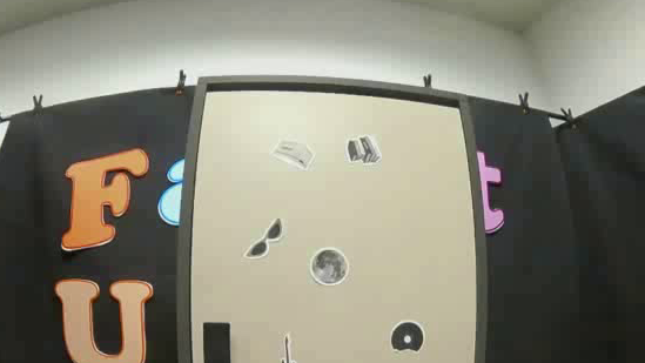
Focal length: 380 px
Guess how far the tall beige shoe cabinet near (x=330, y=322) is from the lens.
40.5 centimetres
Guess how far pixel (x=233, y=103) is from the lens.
50.2 centimetres
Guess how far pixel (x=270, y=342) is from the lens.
38.8 centimetres
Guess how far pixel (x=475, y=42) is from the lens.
177.0 centimetres
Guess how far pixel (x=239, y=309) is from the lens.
39.8 centimetres
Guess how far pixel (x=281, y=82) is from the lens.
52.3 centimetres
